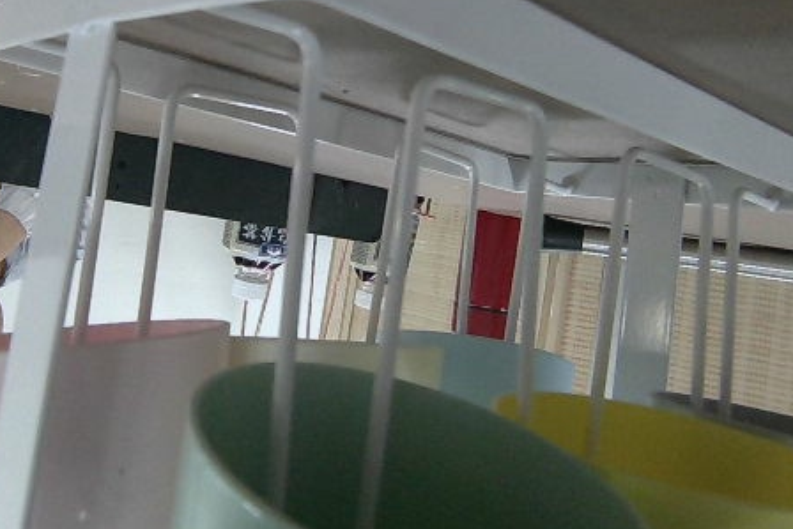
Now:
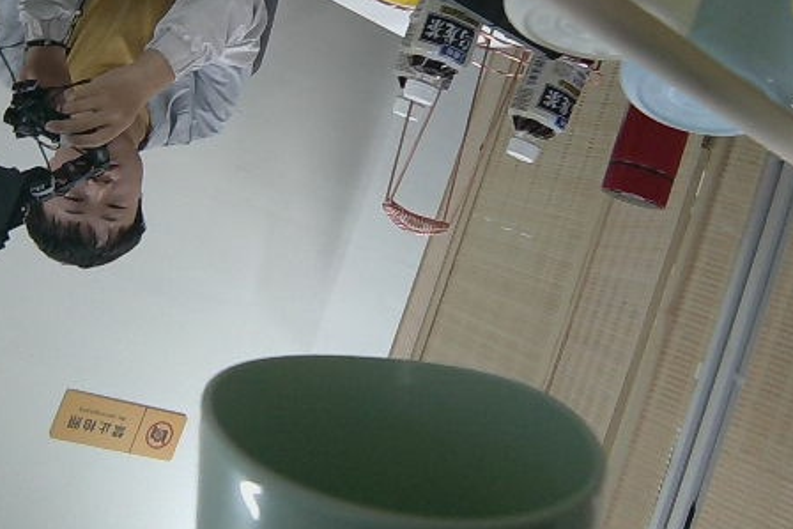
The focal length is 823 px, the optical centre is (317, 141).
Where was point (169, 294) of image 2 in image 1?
hidden
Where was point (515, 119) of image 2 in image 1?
[359, 272]
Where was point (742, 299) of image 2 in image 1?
hidden
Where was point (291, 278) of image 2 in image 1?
hidden
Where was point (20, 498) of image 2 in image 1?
out of view
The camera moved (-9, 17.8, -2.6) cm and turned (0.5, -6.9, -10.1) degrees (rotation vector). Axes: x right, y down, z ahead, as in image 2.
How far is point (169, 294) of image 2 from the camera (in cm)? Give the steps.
Same point in image 1: hidden, so can't triangulate
Depth ≈ 253.3 cm
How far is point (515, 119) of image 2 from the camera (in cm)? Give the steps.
Same point in image 1: (359, 272)
Lens distortion: small
With the camera's turn undone = (359, 272) rotated by (-0.5, 6.9, 10.1) degrees = (434, 295)
Disparity in y = 295 − 119 = 176 px
Pixels from centre = 295 − 141 = 154 px
Depth = (focal length × move down − pixels from centre × move ahead) / disparity = (823 × 17.8 − 154 × (-2.6)) / 176 = (14649.4 − (-400.4)) / 176 = 15049.8 / 176 = 85.5 cm
